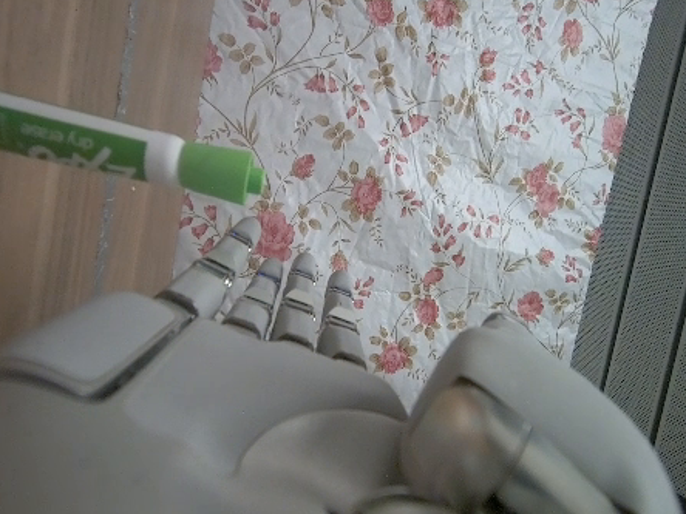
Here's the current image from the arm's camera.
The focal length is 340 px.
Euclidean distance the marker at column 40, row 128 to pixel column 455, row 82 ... 65 centimetres
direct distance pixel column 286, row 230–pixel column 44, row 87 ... 41 centimetres
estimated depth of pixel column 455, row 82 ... 63 centimetres
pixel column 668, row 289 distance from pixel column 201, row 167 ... 159 centimetres
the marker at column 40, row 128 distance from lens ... 10 centimetres
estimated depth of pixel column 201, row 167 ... 11 centimetres
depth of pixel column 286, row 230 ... 57 centimetres
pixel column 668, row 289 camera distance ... 121 centimetres
